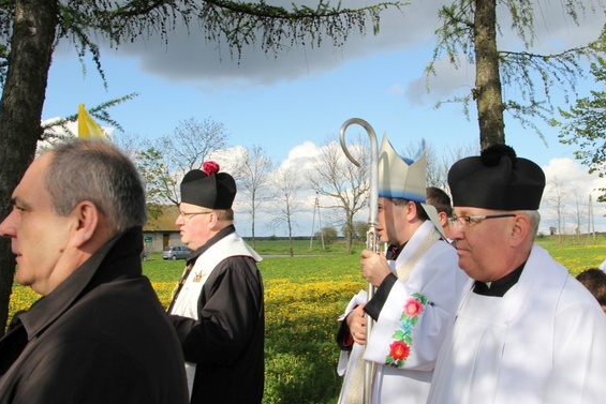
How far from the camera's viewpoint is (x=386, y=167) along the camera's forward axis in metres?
3.53

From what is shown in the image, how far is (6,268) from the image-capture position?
13.4ft

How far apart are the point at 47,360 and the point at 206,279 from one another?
89.2 inches

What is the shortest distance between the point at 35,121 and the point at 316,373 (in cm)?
498

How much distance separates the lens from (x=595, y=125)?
1535 centimetres

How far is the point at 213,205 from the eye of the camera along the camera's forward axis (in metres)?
3.99

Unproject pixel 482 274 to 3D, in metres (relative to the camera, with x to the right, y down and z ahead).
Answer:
(0.65, 0.26, 2.39)

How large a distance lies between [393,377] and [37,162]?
2155mm

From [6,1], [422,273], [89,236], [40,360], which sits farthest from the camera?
[6,1]

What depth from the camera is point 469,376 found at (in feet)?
7.54

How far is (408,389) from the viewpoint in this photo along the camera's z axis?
330 cm

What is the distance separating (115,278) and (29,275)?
0.25 m

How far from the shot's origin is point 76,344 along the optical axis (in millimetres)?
1479

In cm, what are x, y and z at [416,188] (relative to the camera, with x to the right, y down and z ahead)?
(62, -8, 365)

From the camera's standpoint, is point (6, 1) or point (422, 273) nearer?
point (422, 273)

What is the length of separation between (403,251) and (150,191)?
37.5 m

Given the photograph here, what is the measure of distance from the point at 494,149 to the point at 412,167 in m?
1.05

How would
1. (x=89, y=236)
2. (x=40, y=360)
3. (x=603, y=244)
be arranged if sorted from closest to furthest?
(x=40, y=360) < (x=89, y=236) < (x=603, y=244)

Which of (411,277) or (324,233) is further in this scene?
(324,233)

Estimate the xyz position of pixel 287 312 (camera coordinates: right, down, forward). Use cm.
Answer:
(-29, 217, 1318)

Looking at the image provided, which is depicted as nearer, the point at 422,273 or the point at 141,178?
the point at 141,178

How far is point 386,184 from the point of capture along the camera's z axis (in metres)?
3.56

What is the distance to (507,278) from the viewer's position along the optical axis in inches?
93.4
